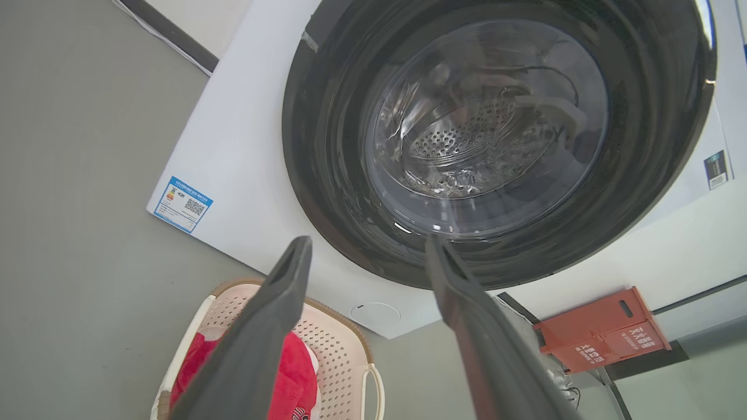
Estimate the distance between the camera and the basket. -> 51.3 cm
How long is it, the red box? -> 41.1 cm
